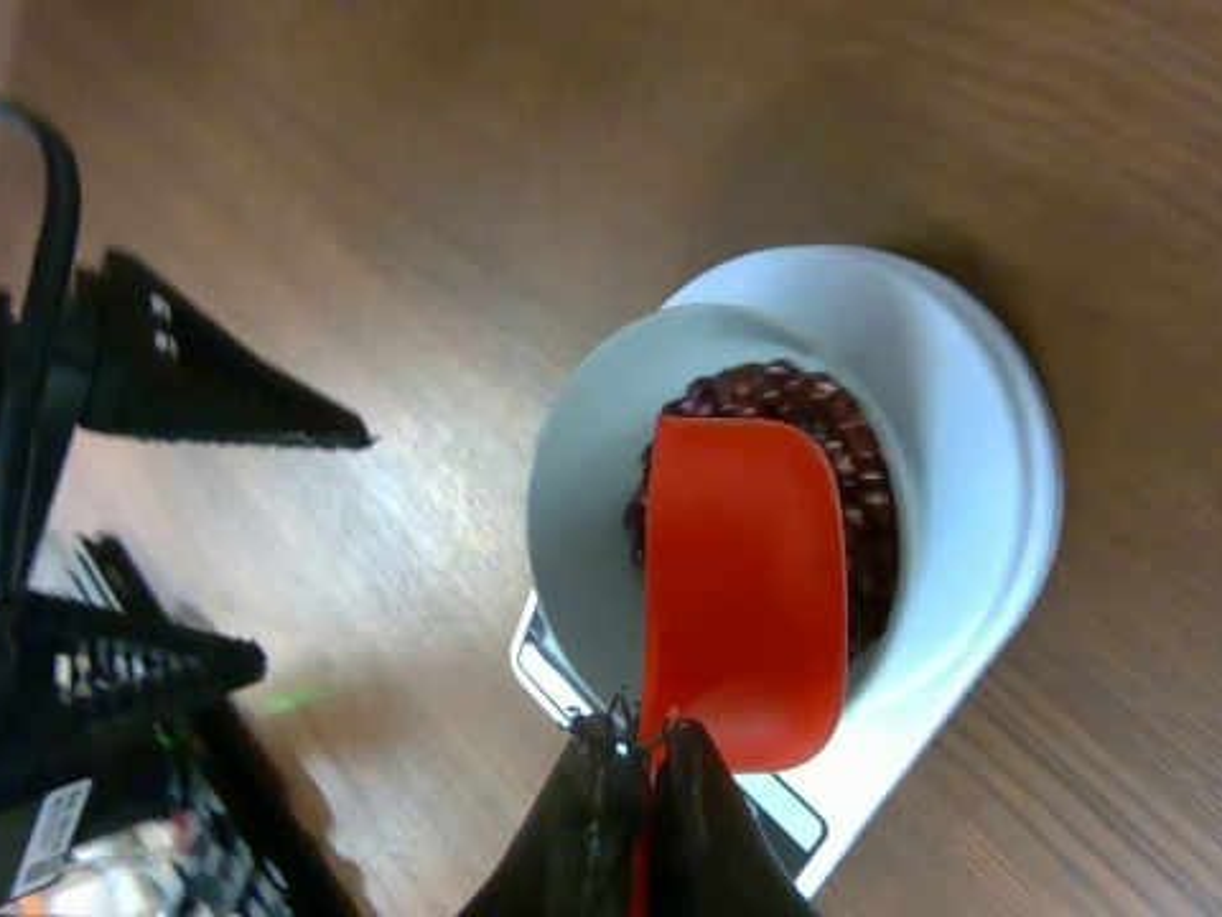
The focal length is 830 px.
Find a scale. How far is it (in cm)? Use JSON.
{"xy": [897, 327], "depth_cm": 23.2}
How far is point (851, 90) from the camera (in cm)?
27.9
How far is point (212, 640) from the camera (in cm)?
27.9
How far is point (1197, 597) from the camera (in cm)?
22.6
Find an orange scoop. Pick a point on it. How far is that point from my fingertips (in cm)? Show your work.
Where the fingertips would meet: pixel (653, 760), depth ≈ 9.5 cm
Orange scoop: pixel (744, 520), depth ≈ 11.9 cm
Ahead = object depth - fingertip depth = 11.9 - 9.5 = 2.4 cm
Right of the fingertips ≈ 1.3 cm
Down from the fingertips ≈ -2.6 cm
Total distance = √(ahead² + right² + down²) = √(2.4² + 1.3² + (-2.6)²) = 3.8 cm
